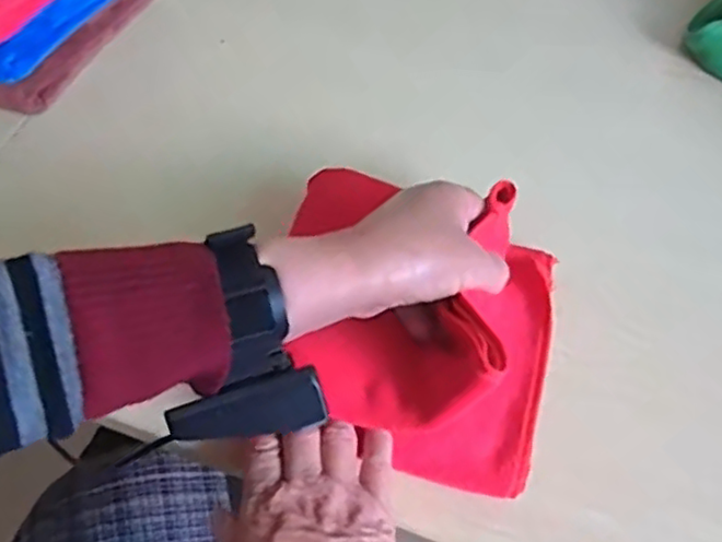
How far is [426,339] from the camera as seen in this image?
1.312ft

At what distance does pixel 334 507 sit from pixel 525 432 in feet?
0.38

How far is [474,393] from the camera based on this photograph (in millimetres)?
332

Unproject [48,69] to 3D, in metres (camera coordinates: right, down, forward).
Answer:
(-0.230, -0.149, 0.528)

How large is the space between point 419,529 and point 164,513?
244 mm

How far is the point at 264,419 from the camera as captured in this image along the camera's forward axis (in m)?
0.32

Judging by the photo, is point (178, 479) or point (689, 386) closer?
point (689, 386)

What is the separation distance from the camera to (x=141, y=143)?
59.5cm

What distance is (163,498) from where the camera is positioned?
1.766 feet

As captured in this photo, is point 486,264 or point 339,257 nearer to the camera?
point 339,257

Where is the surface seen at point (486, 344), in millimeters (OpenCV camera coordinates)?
(61, 36, 347)

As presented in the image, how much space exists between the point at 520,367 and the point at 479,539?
0.317 ft

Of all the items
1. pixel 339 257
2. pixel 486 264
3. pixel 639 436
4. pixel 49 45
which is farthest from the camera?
pixel 49 45

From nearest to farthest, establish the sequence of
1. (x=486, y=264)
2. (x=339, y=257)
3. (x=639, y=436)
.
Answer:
1. (x=339, y=257)
2. (x=486, y=264)
3. (x=639, y=436)

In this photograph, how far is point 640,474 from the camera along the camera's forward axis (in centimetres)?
40.1

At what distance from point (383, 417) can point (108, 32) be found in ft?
1.32

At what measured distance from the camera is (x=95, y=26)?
1.831 ft

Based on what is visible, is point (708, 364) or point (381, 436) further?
point (708, 364)

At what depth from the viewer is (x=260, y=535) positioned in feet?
1.08

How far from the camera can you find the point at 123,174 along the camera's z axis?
1.985 feet

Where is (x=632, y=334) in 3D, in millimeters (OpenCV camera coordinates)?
(172, 40, 452)

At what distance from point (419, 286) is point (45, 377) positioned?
0.544 ft

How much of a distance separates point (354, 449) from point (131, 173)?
0.35 metres
